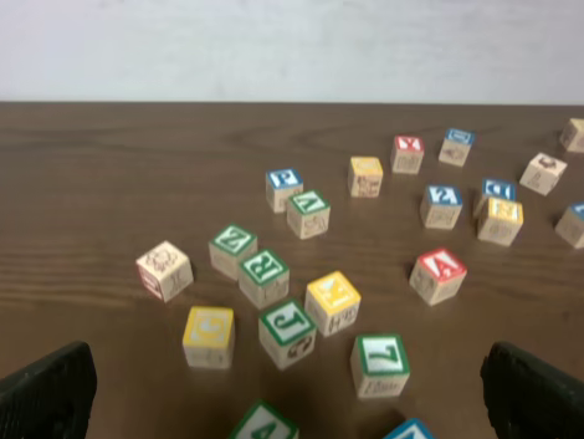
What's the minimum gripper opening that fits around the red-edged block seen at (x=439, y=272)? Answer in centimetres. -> Around 4.1 centimetres, I'd say.
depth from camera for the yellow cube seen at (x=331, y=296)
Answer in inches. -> Close to 11.6 inches.
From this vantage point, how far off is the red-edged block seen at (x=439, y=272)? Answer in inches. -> The camera is 12.4 inches from the red-edged block seen at (x=439, y=272).
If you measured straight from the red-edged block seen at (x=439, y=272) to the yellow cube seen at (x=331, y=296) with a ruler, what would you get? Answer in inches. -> ~3.6 inches
